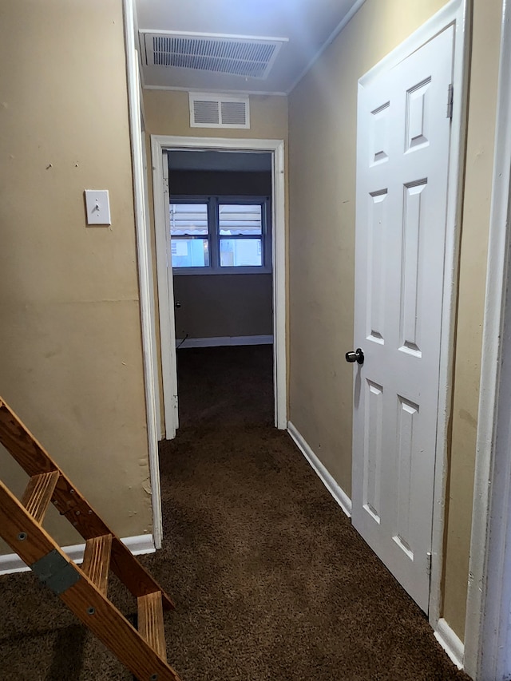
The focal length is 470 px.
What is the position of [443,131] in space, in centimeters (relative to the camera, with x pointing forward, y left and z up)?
(142, -56, 63)

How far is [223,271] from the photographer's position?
6621 mm

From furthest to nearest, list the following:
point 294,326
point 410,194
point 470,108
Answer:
point 294,326 > point 410,194 > point 470,108

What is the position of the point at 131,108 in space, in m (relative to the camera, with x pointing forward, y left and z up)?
(1.81, 0.47, 0.88)

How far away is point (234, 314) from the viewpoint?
6.73m

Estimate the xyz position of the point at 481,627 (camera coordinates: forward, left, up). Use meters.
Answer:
(1.36, -0.65, -0.83)

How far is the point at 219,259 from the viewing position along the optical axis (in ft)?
21.9

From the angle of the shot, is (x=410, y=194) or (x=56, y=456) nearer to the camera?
(x=410, y=194)

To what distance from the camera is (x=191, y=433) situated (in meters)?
3.48

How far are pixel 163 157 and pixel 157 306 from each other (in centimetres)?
99

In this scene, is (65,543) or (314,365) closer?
(65,543)

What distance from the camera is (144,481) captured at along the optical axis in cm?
205

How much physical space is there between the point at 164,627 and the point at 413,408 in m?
1.16

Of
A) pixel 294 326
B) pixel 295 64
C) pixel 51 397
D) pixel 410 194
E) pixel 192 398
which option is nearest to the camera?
pixel 410 194

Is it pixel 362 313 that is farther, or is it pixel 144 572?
pixel 362 313

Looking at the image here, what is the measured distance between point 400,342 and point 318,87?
1.58 meters

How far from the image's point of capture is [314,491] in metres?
2.61

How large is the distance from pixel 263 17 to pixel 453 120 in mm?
1215

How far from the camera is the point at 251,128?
10.3ft

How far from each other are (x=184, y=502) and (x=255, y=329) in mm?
4414

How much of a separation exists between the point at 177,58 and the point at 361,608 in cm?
275

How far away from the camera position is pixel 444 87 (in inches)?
55.6

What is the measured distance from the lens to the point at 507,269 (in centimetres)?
120
